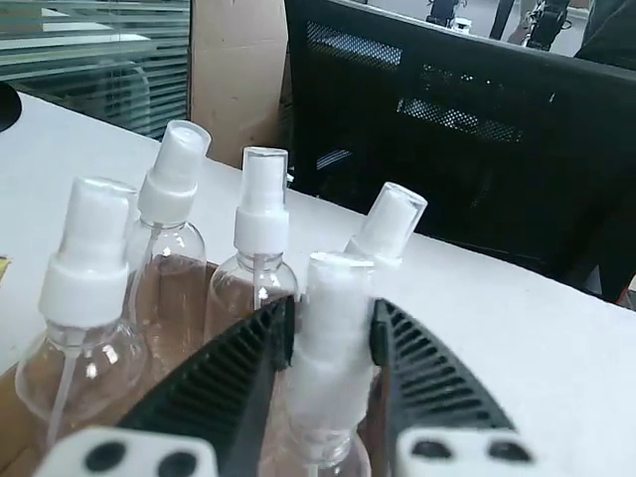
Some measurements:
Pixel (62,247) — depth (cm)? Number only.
12.4
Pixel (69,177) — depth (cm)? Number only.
36.6
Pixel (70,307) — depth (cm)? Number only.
12.6
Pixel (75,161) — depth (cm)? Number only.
38.4
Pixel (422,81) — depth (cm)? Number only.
46.1
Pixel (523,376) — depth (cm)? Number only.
28.6
